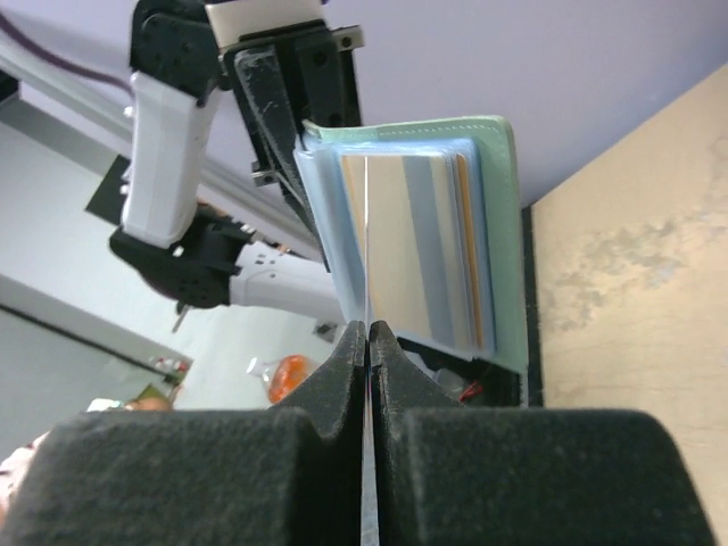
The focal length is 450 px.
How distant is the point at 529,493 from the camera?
0.03 m

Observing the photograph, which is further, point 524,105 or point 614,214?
point 524,105

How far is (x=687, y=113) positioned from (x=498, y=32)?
0.776ft

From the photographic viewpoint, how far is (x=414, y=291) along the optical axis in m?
0.20

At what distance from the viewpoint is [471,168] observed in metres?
0.16

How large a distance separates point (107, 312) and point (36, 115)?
1475 millimetres

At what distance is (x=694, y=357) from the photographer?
0.36 metres

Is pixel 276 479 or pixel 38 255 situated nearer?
pixel 276 479

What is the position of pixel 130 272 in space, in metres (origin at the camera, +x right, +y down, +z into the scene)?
(-1.518, -0.042, 2.788)

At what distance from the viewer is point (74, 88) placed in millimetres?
708

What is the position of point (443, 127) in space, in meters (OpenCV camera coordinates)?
(0.026, -0.054, 0.159)

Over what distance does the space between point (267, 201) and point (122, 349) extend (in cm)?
247.4

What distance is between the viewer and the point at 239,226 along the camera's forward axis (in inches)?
20.74

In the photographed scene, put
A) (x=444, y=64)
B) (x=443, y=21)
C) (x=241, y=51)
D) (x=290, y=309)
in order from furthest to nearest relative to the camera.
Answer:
(x=444, y=64) → (x=443, y=21) → (x=290, y=309) → (x=241, y=51)

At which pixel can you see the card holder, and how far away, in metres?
(504, 262), 0.171 metres

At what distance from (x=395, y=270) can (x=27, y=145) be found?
11.555 feet

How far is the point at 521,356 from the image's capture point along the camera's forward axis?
0.628 ft

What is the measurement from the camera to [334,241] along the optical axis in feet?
0.69

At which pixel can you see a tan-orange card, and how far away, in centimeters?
(461, 250), 17.6 centimeters
